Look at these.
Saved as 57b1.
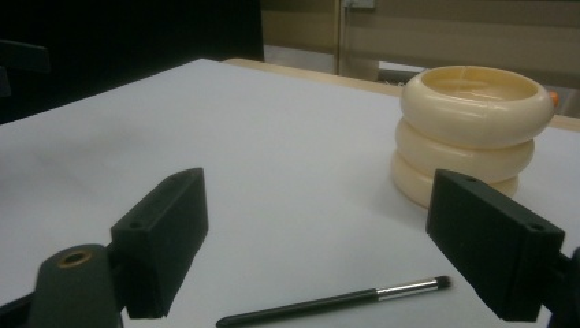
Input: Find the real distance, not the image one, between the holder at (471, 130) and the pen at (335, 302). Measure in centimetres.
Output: The holder at (471, 130) and the pen at (335, 302) sit about 14.6cm from each other.
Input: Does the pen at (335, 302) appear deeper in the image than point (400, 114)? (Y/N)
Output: N
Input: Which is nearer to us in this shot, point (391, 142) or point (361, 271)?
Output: Between point (391, 142) and point (361, 271), the one closer to the camera is point (361, 271).
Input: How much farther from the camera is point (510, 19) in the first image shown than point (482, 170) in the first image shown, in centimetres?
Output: Measured from the camera, point (510, 19) in the first image shown sits behind point (482, 170) in the first image shown by 113.8cm.
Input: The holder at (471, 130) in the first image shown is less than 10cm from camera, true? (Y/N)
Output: N
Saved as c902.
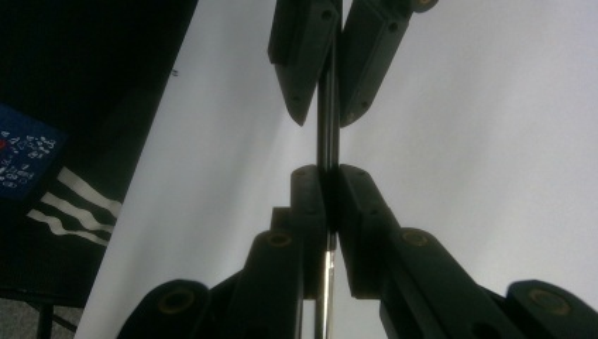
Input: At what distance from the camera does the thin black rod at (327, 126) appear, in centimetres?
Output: From the viewpoint of this photo, the thin black rod at (327, 126) is 9.4cm away.
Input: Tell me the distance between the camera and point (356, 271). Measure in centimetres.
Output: Point (356, 271) lies at roughly 7.5cm from the camera.
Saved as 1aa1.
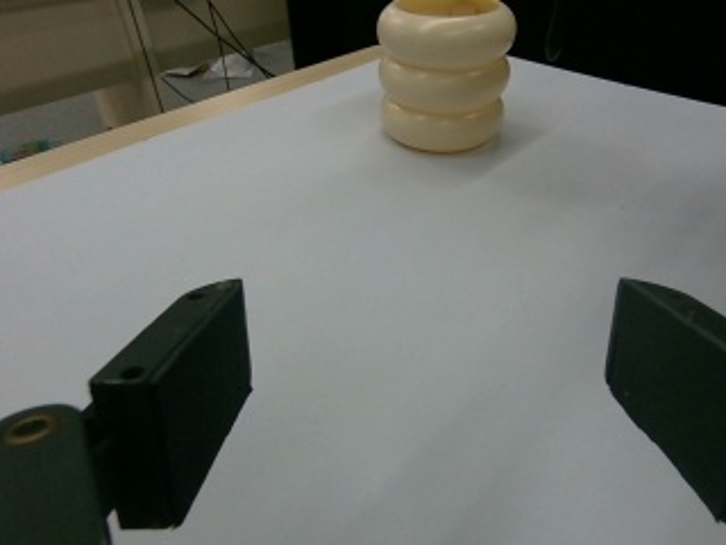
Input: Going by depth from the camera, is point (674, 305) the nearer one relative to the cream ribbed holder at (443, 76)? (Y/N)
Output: Y
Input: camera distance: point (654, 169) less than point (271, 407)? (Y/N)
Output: N
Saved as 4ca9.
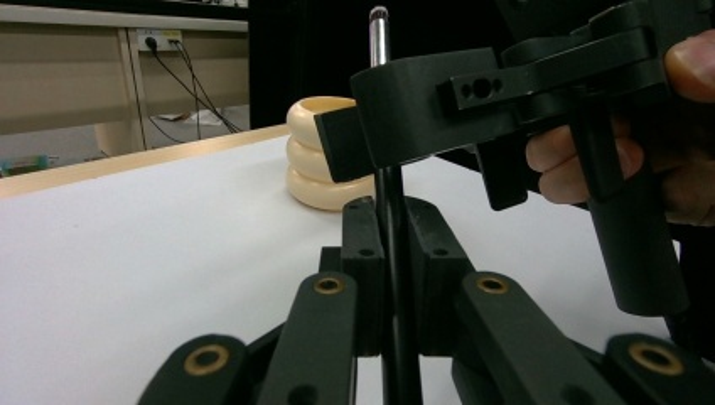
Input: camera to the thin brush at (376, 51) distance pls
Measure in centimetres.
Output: From the viewpoint of this photo, the thin brush at (376, 51) is 12.4cm away.
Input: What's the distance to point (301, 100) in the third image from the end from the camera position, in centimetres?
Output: The picture puts point (301, 100) in the third image from the end at a depth of 10.4cm.
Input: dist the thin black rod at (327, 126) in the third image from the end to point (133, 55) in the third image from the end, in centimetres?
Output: Going straight from the thin black rod at (327, 126) in the third image from the end to point (133, 55) in the third image from the end covers 12.3cm.
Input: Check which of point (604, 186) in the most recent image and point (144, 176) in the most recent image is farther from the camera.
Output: Depth comparison of point (604, 186) in the most recent image and point (144, 176) in the most recent image: the farther is point (144, 176) in the most recent image.
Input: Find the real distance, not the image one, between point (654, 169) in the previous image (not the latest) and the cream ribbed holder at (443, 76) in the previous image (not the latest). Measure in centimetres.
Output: distance from point (654, 169) in the previous image (not the latest) to the cream ribbed holder at (443, 76) in the previous image (not the latest) is roughly 17.9cm
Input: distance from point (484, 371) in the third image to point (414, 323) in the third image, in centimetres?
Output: Point (484, 371) in the third image and point (414, 323) in the third image sit about 4.4cm from each other.
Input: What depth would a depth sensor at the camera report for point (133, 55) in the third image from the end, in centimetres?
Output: The depth of point (133, 55) in the third image from the end is 15.8cm.
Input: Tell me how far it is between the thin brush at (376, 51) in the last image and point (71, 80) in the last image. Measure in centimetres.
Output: Between the thin brush at (376, 51) in the last image and point (71, 80) in the last image, the distance is 172.7cm.
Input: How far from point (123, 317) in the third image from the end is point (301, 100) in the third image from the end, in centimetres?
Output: As the crow flies, point (301, 100) in the third image from the end to point (123, 317) in the third image from the end is 14.9cm.
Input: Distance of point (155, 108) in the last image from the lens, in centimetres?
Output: The distance from the camera to point (155, 108) in the last image comes out to 158.1cm.
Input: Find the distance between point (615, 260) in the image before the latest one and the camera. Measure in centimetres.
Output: The range from the camera to point (615, 260) in the image before the latest one is 28.6cm.
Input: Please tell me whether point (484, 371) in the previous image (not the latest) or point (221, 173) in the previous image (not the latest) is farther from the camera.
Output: Comparing how far point (484, 371) in the previous image (not the latest) and point (221, 173) in the previous image (not the latest) are from the camera, the farther is point (221, 173) in the previous image (not the latest).
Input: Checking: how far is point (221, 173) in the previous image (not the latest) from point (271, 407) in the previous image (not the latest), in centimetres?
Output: Measured in 3D, the distance from point (221, 173) in the previous image (not the latest) to point (271, 407) in the previous image (not the latest) is 22.2cm.
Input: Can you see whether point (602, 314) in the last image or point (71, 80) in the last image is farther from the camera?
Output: Looking at point (602, 314) in the last image and point (71, 80) in the last image, the one further back is point (71, 80) in the last image.
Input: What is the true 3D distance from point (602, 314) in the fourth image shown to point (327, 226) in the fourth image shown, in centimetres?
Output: The 3D distance between point (602, 314) in the fourth image shown and point (327, 226) in the fourth image shown comes to 24.8cm.
